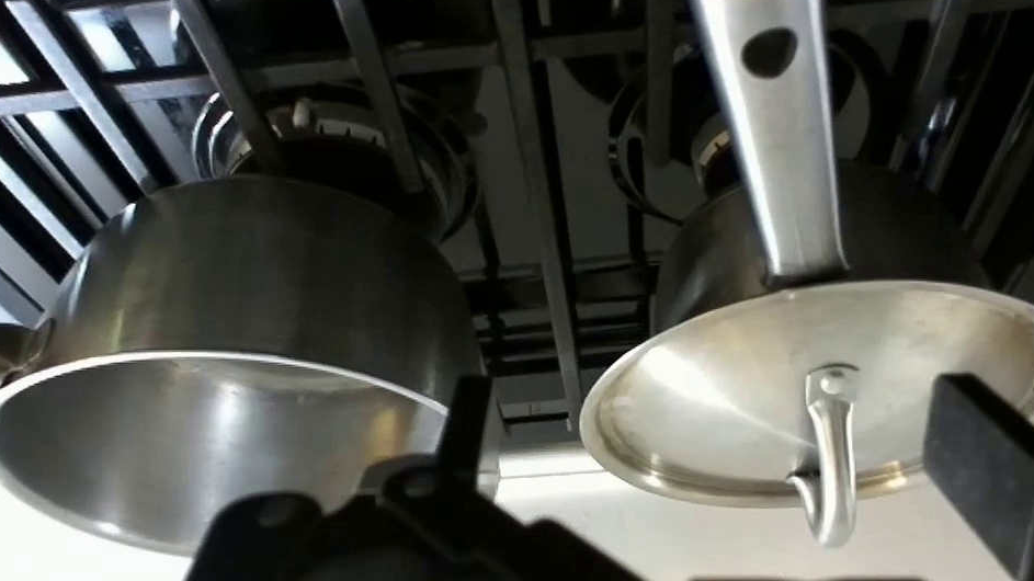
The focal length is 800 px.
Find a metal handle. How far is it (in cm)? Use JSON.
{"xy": [833, 384], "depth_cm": 29.4}
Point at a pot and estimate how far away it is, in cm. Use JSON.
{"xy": [248, 351], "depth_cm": 25.0}
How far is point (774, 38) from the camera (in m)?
0.155
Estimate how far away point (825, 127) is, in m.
0.186
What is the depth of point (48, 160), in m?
0.329
